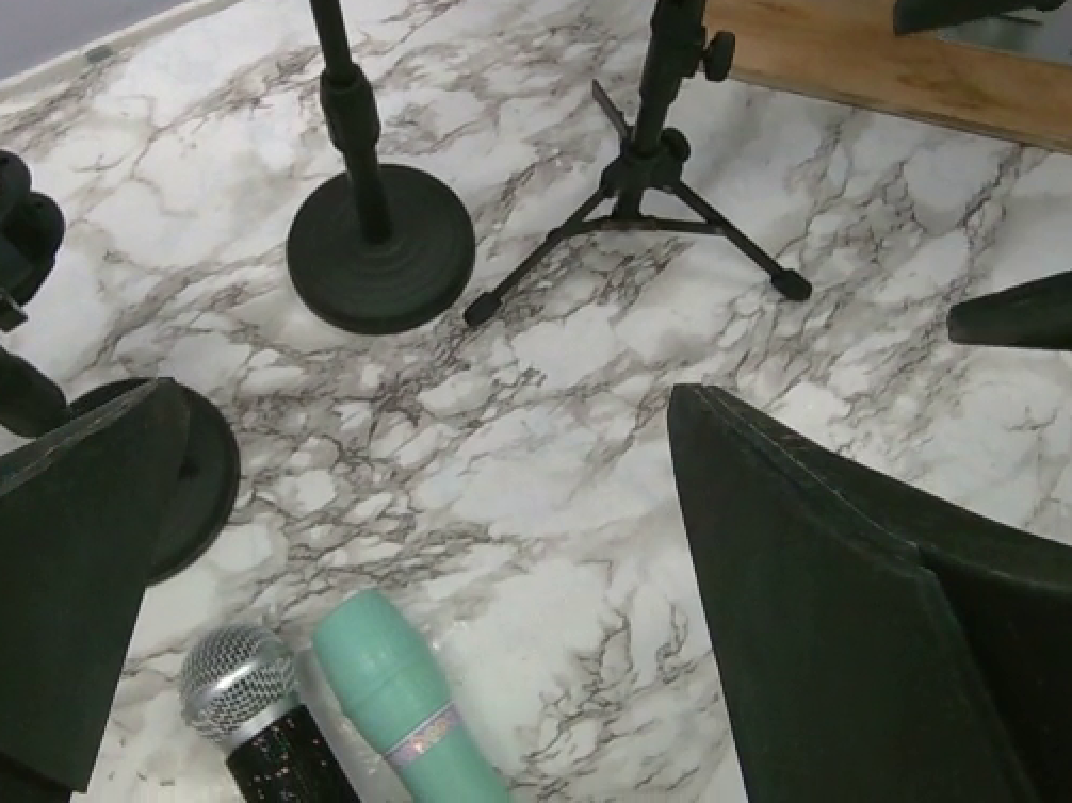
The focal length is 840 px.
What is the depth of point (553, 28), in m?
0.575
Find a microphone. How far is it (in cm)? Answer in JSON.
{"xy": [384, 674], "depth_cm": 35.4}
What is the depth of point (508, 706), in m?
0.383
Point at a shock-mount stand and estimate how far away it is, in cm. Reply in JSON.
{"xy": [655, 152], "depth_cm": 42.7}
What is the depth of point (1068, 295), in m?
0.181
